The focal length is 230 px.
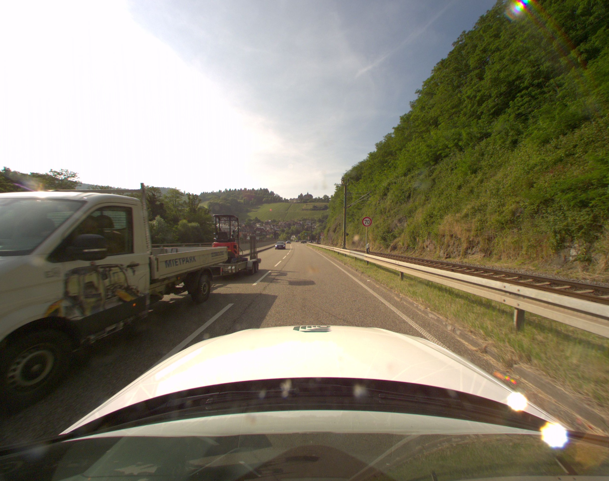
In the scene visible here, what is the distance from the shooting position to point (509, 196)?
14735 mm

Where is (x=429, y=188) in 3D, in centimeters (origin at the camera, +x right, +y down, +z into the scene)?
(1463, -604, 2765)

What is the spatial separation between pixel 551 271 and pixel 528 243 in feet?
8.41

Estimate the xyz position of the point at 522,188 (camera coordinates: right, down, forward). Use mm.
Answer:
(12471, -2915, 13310)

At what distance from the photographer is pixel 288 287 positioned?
7.36 metres

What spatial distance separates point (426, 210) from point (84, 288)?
25.1 m

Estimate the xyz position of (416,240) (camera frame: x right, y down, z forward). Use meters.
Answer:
(12.08, 0.13, 25.47)

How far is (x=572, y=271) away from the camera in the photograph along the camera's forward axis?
9969 mm

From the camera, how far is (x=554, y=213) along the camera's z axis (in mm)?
11109

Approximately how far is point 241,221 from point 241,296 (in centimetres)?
601

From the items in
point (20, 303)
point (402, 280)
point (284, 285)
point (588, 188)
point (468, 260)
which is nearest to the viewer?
point (20, 303)

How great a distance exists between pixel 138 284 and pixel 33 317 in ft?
4.00

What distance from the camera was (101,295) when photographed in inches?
115

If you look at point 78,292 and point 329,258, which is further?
point 329,258

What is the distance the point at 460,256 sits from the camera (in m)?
17.0

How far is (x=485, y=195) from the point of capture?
17.0 m

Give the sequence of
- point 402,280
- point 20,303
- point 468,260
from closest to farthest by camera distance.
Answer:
point 20,303
point 402,280
point 468,260

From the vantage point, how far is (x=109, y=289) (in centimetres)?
307

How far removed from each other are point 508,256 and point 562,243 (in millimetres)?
3193

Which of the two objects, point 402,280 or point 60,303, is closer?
point 60,303

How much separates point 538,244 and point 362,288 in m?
11.5

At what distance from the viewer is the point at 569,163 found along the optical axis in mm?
11508

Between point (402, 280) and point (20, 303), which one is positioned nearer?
point (20, 303)
